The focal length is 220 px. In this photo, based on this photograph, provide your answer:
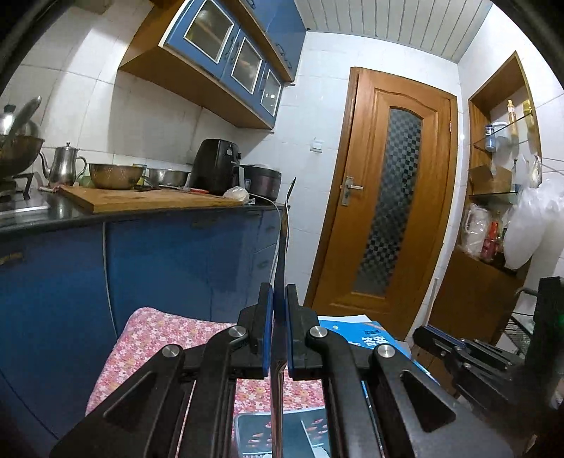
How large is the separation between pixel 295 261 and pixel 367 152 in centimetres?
90.3

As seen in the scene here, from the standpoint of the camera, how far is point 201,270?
2.424ft

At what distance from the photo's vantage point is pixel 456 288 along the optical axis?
94.8 cm

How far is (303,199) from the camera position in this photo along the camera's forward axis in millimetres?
1484

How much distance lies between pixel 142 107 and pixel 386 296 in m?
1.835

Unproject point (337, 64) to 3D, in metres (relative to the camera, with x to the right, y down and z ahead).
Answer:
(0.431, -1.320, 1.248)

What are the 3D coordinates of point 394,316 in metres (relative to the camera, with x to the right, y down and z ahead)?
(0.831, 0.592, 1.352)

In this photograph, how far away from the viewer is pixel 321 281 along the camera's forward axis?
1.396 m

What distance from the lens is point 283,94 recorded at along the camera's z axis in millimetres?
1410

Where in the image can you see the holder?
(254, 433)

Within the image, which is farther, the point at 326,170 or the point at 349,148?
the point at 326,170

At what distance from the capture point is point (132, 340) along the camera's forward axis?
278mm

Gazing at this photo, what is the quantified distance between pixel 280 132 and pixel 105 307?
1491mm

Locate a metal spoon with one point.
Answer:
[283, 242]

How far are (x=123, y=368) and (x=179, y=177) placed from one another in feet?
2.674

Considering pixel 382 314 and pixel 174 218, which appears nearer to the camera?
pixel 174 218

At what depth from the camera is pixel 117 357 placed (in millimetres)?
229

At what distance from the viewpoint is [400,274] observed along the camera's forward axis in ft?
4.287
